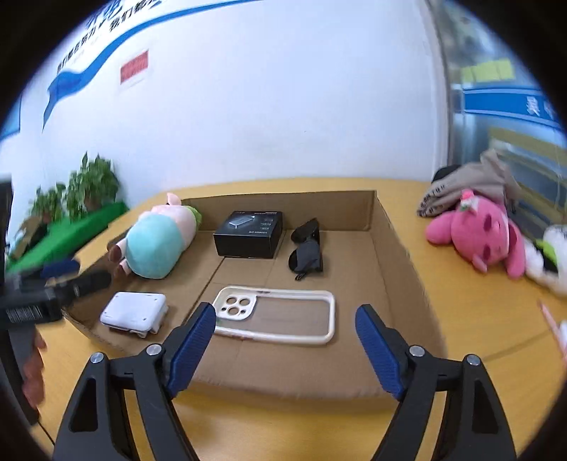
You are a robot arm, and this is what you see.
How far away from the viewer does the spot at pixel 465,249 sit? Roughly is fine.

11 in

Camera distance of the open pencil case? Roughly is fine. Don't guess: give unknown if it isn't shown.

unknown

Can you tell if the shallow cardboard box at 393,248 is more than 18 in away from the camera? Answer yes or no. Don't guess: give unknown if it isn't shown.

No

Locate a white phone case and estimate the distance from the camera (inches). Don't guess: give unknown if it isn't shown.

276,313, 10 in

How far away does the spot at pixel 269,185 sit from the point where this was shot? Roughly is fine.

31 in

